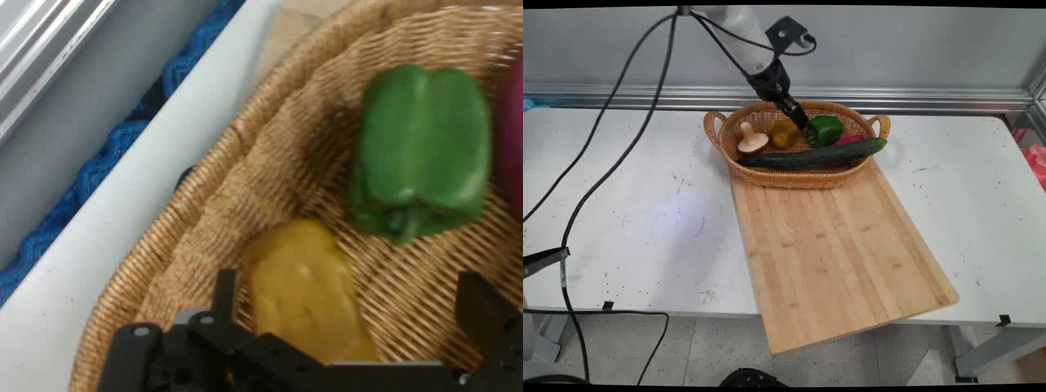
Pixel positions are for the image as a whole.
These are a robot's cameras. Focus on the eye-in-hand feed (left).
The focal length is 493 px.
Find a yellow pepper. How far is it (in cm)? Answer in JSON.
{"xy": [303, 286], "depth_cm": 22.8}
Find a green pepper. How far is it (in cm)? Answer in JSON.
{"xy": [421, 151], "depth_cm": 22.4}
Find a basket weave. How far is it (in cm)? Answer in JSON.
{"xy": [244, 180], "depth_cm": 26.0}
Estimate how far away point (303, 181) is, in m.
0.284
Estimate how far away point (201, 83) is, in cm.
32.8
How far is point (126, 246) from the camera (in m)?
0.311
